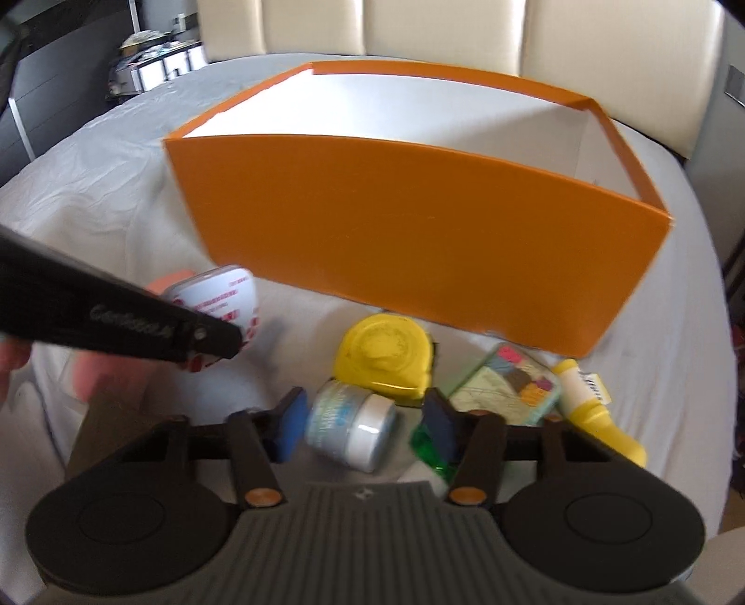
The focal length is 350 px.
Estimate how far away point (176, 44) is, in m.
1.141
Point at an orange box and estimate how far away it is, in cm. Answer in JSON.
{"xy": [419, 223], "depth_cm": 16.6}
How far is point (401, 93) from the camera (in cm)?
30.0
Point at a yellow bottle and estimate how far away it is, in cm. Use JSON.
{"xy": [586, 409], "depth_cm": 15.4}
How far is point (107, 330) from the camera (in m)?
0.089
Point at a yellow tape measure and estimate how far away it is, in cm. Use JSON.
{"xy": [382, 353], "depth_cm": 18.9}
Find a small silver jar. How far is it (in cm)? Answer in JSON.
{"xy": [349, 428], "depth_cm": 14.9}
